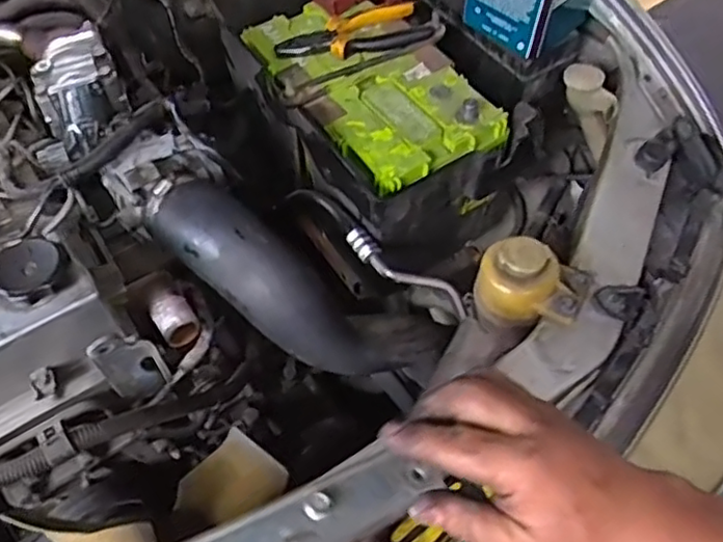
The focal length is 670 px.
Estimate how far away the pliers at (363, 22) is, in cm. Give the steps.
Opposite edges: (273, 49), (439, 18)
Physical size across the view ≈ 19.2 cm
Size in the image = √((439 - 273)² + (49 - 18)²) = 169 px
Depth = focal length · physical size / size in the image = 670 · 19.2 / 169 = 76.1 cm
